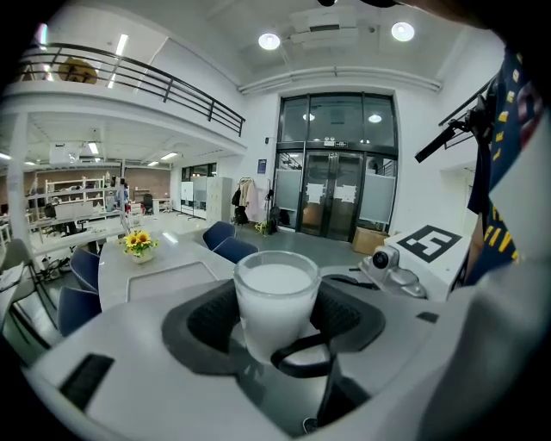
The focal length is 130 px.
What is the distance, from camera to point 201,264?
24.34 inches

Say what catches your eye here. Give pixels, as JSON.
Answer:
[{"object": "cup", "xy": [275, 297]}]

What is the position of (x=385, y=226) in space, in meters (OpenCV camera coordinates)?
(3.041, 0.237, 2.965)

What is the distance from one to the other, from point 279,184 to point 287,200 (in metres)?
0.57

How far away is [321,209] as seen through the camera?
3605mm

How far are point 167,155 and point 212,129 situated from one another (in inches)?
87.52

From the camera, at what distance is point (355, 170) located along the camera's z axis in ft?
10.10

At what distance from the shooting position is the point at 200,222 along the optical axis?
4.70 m

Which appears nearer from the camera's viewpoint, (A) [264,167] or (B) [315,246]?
(B) [315,246]

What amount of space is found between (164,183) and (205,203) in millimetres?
3316

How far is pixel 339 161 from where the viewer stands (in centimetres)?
321.2

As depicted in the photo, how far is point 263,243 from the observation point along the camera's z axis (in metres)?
3.03

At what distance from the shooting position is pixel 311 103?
327.3 cm

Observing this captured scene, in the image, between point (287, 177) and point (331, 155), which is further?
point (287, 177)

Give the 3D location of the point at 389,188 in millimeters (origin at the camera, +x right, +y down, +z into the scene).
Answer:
(3058, -788, 2776)

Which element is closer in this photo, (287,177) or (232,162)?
(287,177)

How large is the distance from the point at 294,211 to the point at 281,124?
2.92 m

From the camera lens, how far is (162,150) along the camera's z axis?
327.8 centimetres
